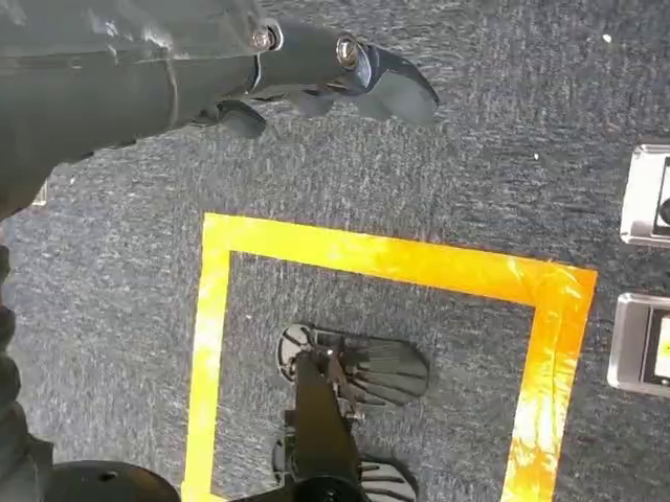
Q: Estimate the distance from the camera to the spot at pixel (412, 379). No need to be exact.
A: 61 centimeters
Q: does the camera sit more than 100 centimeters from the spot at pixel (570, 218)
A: no
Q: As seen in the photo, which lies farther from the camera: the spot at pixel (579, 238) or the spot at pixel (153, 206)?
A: the spot at pixel (153, 206)
